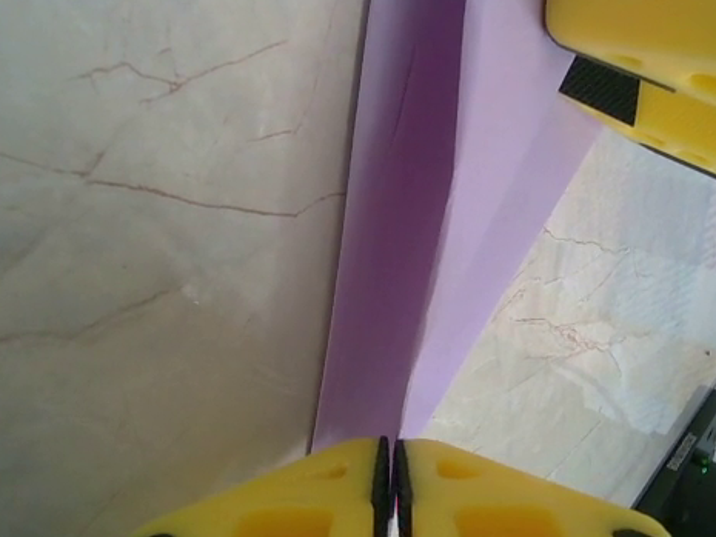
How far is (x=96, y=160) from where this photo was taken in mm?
65

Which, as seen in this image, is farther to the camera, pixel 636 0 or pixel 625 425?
pixel 625 425

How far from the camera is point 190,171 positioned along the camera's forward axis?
0.074 metres

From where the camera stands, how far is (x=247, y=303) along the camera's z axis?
0.281 ft

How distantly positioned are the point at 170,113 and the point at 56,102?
0.49 inches

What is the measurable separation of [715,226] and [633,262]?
0.423 feet

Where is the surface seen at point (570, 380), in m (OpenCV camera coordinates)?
(0.069, 0.037, 0.195)

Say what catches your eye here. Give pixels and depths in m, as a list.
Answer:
- plane (428, 102): 0.100 m

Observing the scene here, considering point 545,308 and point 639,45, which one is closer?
point 639,45

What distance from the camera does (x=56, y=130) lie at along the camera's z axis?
0.061m

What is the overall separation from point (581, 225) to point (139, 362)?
132mm

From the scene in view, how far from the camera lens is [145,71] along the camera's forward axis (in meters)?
0.066

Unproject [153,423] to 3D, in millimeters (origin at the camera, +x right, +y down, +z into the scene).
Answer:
(-26, 20, 80)

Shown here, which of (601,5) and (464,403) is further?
(464,403)

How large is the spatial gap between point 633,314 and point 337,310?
0.173 m

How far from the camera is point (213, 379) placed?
0.085 metres

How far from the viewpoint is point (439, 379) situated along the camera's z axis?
0.431ft

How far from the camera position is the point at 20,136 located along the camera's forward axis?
0.193 feet
